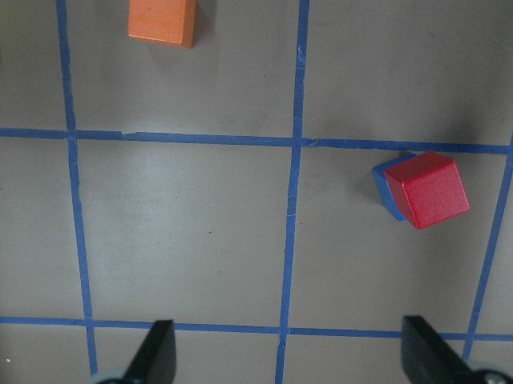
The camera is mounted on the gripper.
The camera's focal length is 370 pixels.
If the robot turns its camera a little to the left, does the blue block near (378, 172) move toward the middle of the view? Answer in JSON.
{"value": "no"}

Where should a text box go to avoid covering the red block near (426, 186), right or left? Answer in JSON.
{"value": "left"}

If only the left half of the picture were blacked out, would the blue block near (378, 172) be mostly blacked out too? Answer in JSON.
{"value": "no"}

